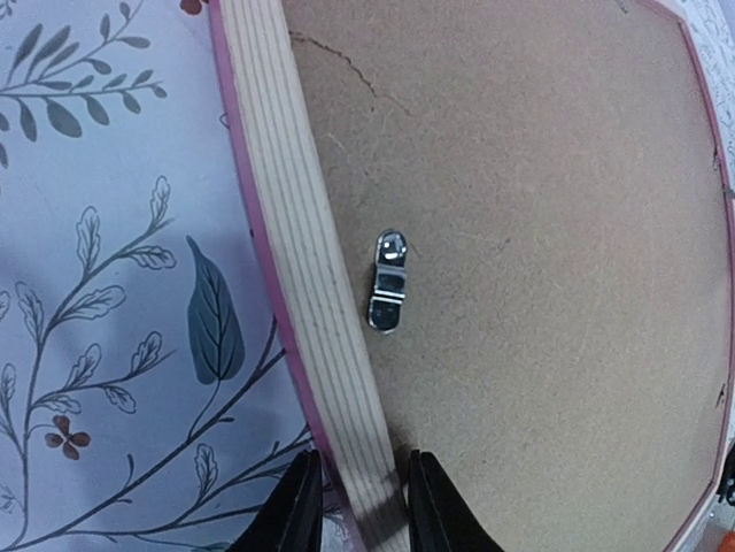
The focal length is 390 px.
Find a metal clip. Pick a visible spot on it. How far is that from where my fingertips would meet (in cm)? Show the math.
Where the fingertips would meet: pixel (365, 468), depth ~ 9.4 cm
Metal clip: pixel (392, 250), depth ~ 9.3 cm
Forward = object depth - fingertip depth = 9.3 - 9.4 = -0.1 cm
Right of the fingertips ~ 0.6 cm
Down from the fingertips ~ -5.7 cm
Total distance = sqrt(forward**2 + right**2 + down**2) = sqrt((-0.1)**2 + 0.6**2 + (-5.7)**2) = 5.7 cm
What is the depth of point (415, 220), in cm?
9.6
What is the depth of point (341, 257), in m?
0.081
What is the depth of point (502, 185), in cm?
10.7
